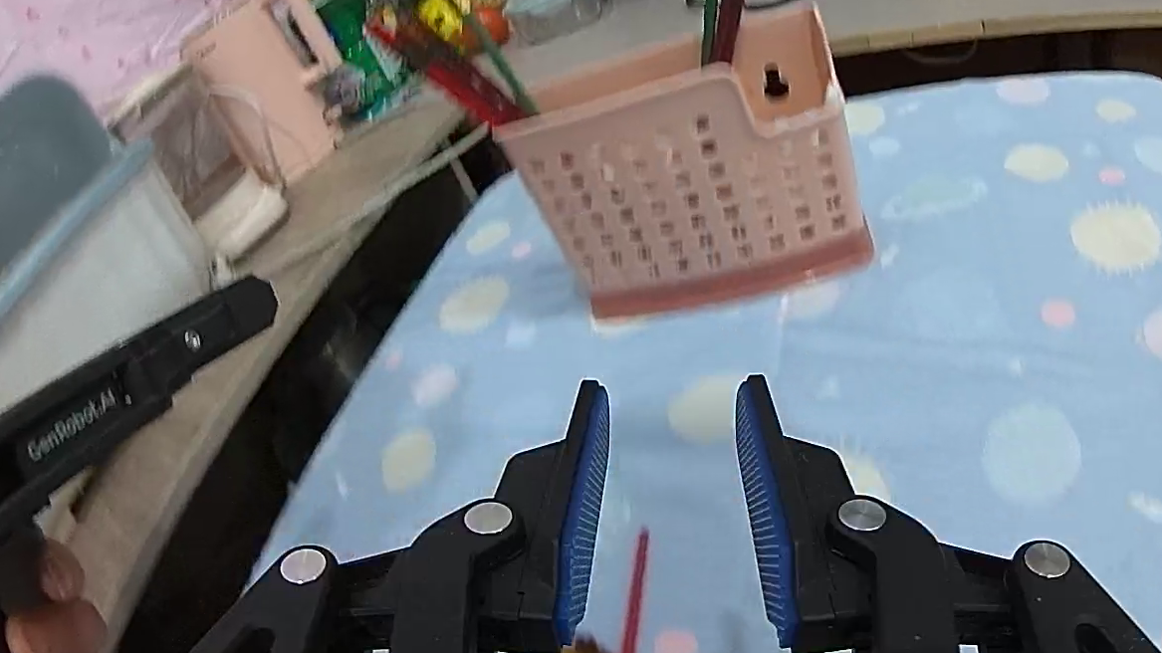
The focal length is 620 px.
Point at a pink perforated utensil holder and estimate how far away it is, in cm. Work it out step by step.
Pixel: (680, 183)
Edge pixels: (546, 221), (845, 128)
Size in the image = sqrt((845 - 546)^2 + (221 - 128)^2) = 313 px
Actual size ≈ 17.7 cm
Depth = focal length * actual size / size in the image = 620 * 17.7 / 313 = 35.1 cm
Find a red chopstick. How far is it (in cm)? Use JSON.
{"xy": [642, 546], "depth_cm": 26.4}
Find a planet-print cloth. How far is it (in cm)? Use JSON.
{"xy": [1090, 344], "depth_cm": 25.5}
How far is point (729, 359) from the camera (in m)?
0.34
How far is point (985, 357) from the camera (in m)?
0.28
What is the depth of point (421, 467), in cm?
34.4
